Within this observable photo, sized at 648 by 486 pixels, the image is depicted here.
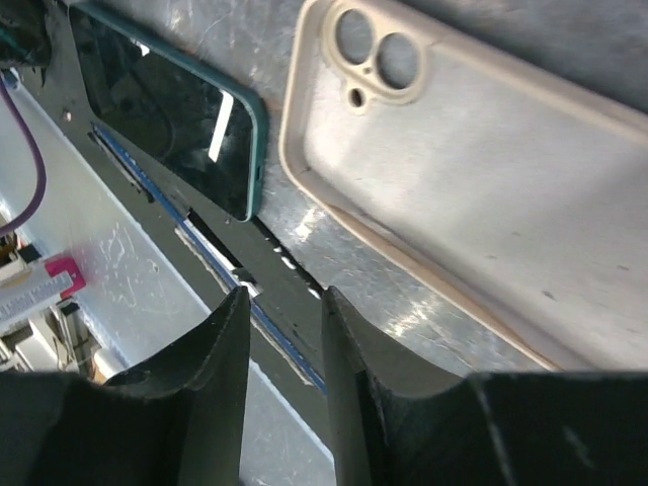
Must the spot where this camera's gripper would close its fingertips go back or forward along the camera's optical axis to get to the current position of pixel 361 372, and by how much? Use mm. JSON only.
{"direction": "back", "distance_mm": 71}

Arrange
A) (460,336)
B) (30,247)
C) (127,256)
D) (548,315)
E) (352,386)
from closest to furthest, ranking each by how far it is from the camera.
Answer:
(352,386) → (548,315) → (460,336) → (127,256) → (30,247)

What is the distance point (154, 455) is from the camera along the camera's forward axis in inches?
2.05

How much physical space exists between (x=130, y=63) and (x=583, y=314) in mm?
228

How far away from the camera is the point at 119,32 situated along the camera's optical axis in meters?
0.213

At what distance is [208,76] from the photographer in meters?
0.188

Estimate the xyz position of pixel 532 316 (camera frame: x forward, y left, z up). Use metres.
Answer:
(0.152, -0.070, -0.025)

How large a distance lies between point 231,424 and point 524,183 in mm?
104

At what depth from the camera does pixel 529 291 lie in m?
0.149

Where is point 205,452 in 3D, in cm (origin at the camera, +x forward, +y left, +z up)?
(6.7, 1.9, -3.3)

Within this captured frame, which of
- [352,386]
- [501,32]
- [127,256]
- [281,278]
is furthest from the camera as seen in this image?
[127,256]

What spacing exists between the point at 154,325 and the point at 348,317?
0.369 m

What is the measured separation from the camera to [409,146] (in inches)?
5.90

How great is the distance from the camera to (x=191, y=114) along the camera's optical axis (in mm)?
207

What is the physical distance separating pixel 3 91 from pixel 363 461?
45.7 centimetres

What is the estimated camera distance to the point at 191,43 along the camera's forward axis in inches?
7.67

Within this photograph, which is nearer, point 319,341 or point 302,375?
point 319,341

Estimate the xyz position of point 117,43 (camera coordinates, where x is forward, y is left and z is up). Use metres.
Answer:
(0.218, 0.107, 0.104)

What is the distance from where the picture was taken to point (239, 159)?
202 mm

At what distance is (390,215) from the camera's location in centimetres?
16.9

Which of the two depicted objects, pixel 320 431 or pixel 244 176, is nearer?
pixel 244 176

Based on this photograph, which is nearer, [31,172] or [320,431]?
[320,431]

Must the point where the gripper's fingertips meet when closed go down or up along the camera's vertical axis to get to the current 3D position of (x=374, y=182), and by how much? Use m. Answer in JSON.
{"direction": "up", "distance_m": 0.040}

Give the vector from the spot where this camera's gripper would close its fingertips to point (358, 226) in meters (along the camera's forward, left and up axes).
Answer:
(0.027, -0.027, 0.024)

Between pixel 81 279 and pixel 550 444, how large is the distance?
59.2cm

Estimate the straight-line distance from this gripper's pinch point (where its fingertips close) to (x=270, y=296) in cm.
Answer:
11.2
